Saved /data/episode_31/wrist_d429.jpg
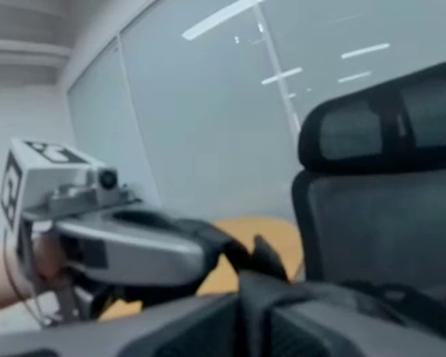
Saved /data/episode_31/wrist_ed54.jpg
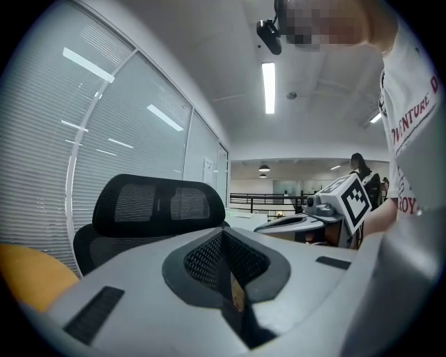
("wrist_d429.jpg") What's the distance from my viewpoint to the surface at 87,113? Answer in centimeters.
180 cm
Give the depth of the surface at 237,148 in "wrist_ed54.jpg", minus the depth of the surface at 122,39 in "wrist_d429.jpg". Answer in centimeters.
186 cm
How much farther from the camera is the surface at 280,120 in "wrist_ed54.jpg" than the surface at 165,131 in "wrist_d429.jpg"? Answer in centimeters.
145 cm
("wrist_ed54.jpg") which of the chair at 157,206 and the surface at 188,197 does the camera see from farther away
The surface at 188,197
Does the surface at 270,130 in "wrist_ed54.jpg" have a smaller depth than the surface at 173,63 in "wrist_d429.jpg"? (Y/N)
N
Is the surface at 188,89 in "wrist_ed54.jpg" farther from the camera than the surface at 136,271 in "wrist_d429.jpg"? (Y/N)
Y
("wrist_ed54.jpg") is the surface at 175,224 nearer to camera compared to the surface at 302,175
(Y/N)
Y
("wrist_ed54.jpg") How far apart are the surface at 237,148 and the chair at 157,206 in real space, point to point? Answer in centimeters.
324 cm
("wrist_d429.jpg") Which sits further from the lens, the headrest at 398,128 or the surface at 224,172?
The surface at 224,172
